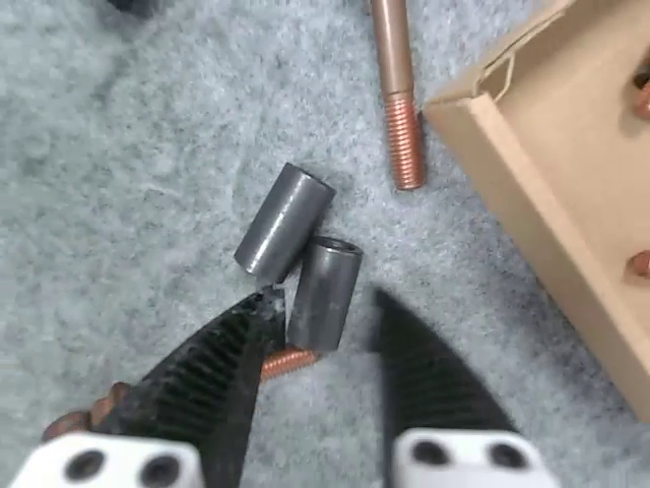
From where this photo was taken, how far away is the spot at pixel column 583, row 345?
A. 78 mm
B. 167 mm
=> B
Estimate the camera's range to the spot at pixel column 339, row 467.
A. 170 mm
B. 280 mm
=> A
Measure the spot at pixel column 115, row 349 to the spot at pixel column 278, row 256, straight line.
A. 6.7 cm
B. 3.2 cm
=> A
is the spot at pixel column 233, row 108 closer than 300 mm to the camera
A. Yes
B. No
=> A
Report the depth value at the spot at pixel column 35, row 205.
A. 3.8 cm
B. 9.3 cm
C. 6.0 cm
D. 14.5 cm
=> D
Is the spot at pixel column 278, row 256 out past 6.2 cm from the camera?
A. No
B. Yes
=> B
